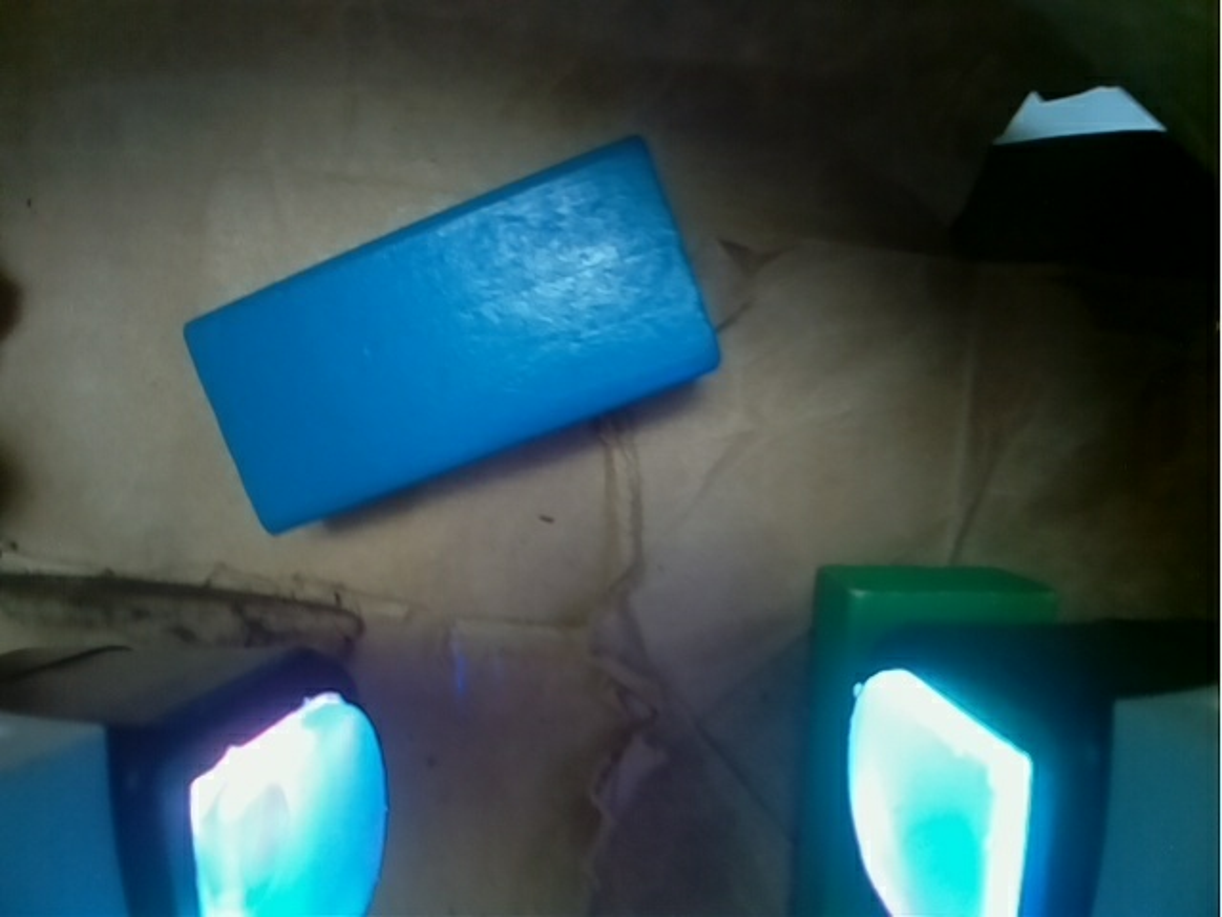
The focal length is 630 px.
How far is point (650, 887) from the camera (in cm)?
9.7
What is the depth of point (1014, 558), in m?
0.091
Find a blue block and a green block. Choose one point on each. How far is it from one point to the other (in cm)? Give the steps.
Blue block: pixel (537, 306), depth ≈ 7.3 cm
Green block: pixel (863, 602), depth ≈ 8.1 cm
Difference across the image ≈ 5.6 cm
Depth difference = 8.1 - 7.3 = 0.8 cm
Distance = √(difference across the image² + depth difference²) = √(5.6² + 0.8²) = 5.7 cm
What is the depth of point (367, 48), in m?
0.083
